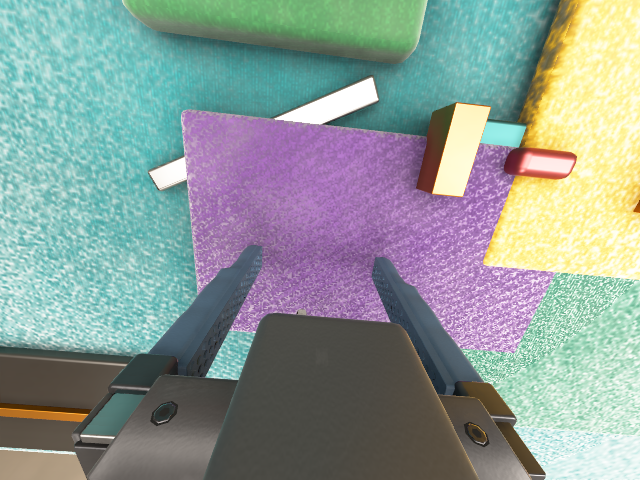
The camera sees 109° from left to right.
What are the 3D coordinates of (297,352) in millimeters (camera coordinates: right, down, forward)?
(-4, 19, 39)

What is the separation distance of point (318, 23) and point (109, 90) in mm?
153

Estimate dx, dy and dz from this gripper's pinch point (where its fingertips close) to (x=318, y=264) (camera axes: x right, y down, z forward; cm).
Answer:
(0.0, 0.4, 1.7)

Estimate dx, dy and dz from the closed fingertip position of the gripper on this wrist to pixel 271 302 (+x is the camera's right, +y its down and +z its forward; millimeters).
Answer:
(-41, 38, 30)

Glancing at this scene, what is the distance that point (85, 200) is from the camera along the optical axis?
189 mm

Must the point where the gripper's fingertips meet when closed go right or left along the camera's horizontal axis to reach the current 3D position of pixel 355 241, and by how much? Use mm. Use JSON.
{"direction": "right", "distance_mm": 29}

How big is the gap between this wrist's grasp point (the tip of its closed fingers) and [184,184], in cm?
12.5

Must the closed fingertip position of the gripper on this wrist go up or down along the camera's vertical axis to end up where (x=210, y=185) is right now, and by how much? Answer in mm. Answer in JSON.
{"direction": "up", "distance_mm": 55}

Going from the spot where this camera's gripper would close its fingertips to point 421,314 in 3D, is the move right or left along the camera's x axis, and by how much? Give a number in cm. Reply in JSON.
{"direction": "right", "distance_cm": 4.8}

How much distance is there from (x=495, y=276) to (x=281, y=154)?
19.4 centimetres

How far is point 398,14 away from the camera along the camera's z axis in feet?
0.410

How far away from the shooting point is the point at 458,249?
18.0 centimetres

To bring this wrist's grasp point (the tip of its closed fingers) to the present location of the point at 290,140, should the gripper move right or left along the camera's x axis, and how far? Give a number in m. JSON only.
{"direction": "left", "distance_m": 0.018}

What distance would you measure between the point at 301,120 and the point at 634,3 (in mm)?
195

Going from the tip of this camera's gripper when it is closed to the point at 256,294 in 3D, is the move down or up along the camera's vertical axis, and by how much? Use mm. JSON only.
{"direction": "down", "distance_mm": 31}

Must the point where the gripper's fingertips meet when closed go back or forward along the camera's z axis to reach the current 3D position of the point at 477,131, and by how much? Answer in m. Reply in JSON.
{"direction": "back", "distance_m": 0.040}

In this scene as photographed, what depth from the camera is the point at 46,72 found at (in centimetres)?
15.9

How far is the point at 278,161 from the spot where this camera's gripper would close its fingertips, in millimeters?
76

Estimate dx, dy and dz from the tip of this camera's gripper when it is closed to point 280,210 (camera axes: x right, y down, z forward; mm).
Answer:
(-28, -38, 2)

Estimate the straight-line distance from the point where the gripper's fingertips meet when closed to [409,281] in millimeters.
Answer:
81
